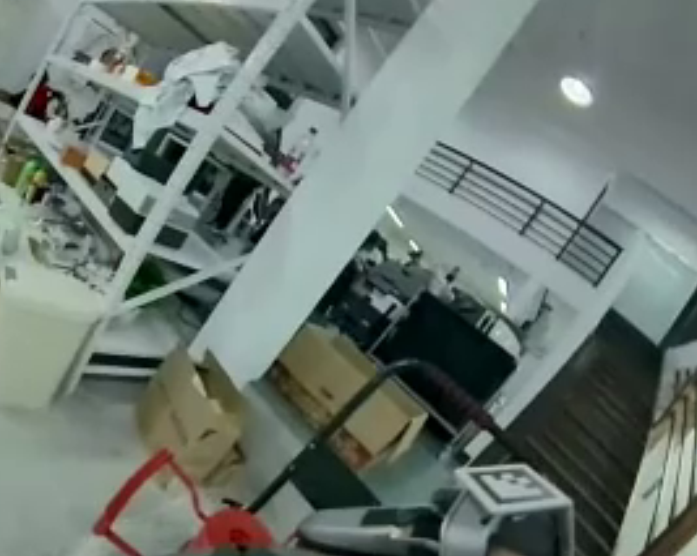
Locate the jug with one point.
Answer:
(165, 520)

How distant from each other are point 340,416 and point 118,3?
227.4 cm

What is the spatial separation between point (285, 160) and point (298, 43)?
0.433 metres

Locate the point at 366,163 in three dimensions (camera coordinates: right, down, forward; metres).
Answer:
(0.070, -0.400, 1.414)

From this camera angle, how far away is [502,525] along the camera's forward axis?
0.744ft

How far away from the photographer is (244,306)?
4.708ft

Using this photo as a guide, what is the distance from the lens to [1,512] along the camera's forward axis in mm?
591

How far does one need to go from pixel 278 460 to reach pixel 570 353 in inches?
91.78

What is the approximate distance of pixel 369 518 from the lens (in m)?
0.258

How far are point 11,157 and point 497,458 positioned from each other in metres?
3.899

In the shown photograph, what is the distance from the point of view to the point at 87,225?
2058 millimetres

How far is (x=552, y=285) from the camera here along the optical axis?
6.666 metres

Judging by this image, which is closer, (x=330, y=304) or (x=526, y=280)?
(x=330, y=304)

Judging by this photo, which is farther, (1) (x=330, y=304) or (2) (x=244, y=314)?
(1) (x=330, y=304)

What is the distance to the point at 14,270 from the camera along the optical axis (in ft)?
2.766

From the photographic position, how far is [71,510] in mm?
751

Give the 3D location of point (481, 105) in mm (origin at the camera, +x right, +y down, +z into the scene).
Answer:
(2701, -3426, 7963)

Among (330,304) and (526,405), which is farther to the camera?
(330,304)
